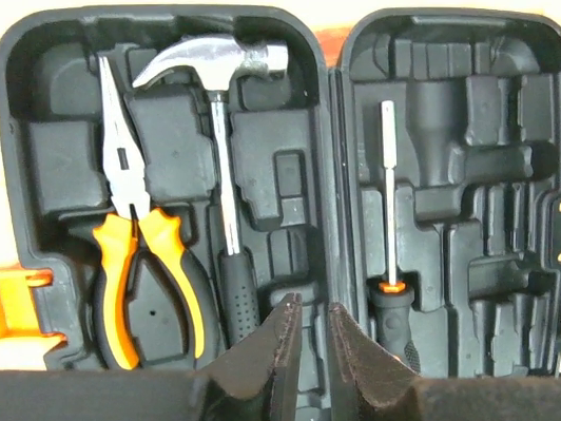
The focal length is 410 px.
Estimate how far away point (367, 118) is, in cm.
22.8
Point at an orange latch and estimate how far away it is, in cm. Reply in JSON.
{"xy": [3, 305], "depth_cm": 20.4}
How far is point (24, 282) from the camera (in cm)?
20.1
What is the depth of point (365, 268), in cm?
23.5
